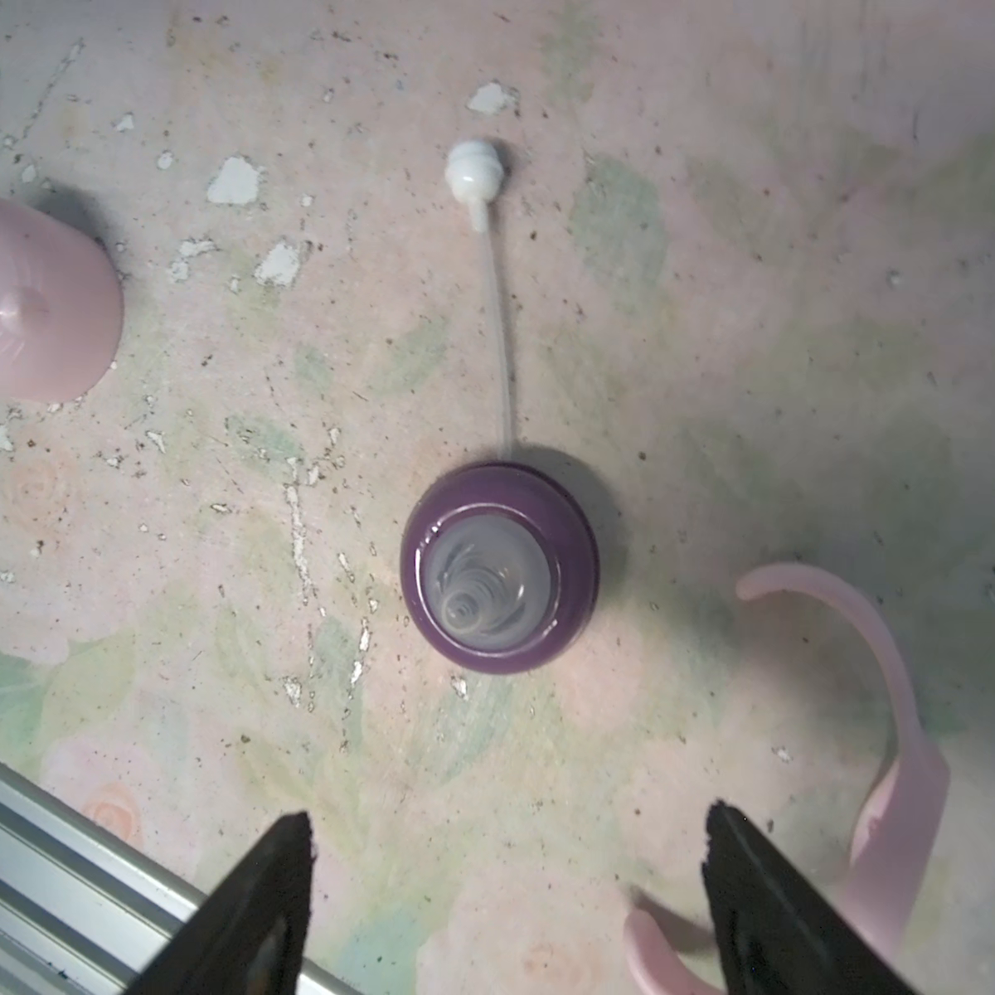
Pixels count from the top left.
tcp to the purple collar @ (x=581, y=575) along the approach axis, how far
I'd say 88 millimetres.
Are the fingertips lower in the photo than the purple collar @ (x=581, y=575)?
Yes.
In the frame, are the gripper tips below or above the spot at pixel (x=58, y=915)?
In the frame, the gripper tips are above the spot at pixel (x=58, y=915).
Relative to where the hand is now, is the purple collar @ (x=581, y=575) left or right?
Looks like right.
